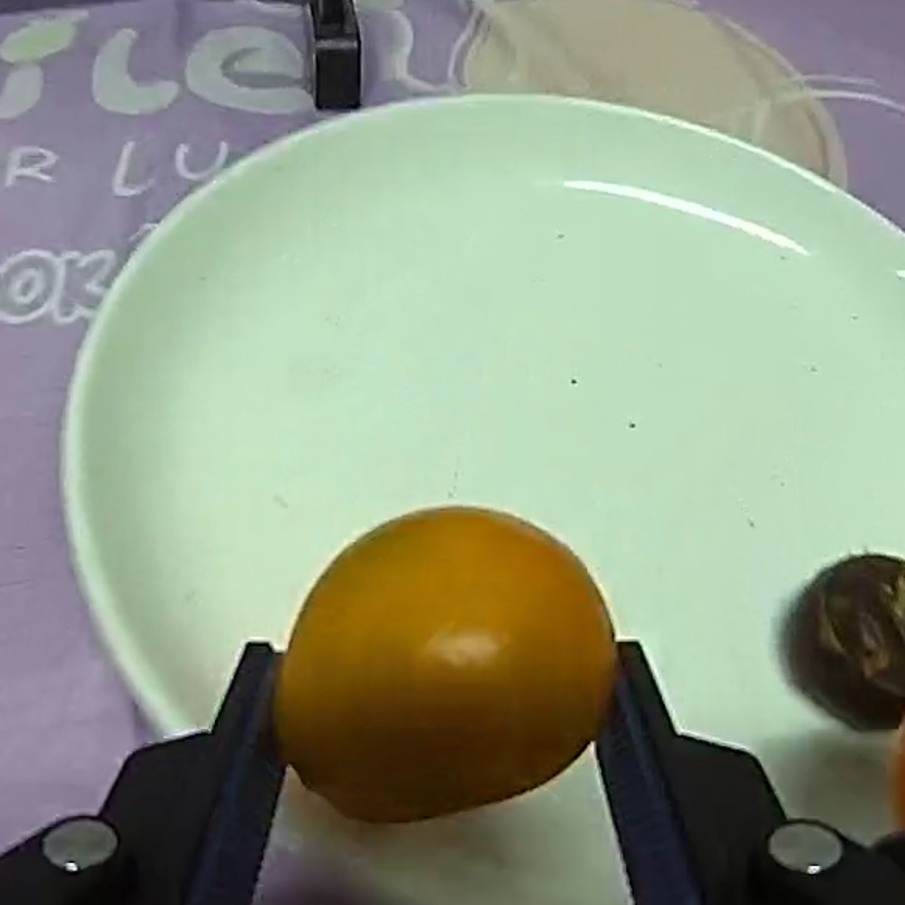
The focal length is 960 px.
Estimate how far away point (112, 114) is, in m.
0.314
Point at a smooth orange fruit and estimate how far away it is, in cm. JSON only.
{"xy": [447, 665], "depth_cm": 9.8}
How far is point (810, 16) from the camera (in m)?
0.405
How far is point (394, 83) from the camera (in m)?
0.352
